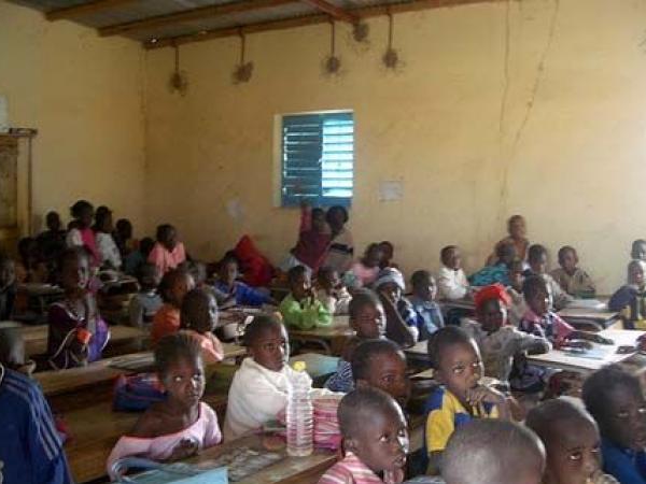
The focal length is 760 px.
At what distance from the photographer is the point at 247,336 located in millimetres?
3231

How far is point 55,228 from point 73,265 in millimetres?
4517

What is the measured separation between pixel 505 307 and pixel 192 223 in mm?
6050

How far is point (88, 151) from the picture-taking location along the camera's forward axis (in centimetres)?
935

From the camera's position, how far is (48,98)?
8866 mm

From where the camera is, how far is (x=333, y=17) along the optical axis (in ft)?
27.7

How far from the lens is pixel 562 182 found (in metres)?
7.33

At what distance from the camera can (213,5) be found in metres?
8.20

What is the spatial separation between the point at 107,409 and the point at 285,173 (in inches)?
238

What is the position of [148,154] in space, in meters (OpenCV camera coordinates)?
(-2.31, -1.16, 10.14)

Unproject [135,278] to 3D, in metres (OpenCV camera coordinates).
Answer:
(-1.86, 0.36, 7.59)

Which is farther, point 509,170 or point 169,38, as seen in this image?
point 169,38

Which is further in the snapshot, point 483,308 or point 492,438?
point 483,308

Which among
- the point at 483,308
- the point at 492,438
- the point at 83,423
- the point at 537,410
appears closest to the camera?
the point at 492,438

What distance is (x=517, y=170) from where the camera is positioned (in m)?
7.55

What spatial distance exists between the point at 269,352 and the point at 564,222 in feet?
16.3

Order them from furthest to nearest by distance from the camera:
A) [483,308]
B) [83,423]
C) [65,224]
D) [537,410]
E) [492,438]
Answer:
[65,224] → [483,308] → [83,423] → [537,410] → [492,438]

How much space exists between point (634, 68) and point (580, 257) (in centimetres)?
180

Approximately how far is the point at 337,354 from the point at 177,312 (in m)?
1.22

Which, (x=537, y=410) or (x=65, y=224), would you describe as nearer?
(x=537, y=410)

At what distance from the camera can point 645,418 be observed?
237 centimetres

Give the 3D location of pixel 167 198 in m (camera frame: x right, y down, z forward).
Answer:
(-2.03, -0.57, 10.00)

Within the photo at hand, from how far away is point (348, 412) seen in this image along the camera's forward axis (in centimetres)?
224
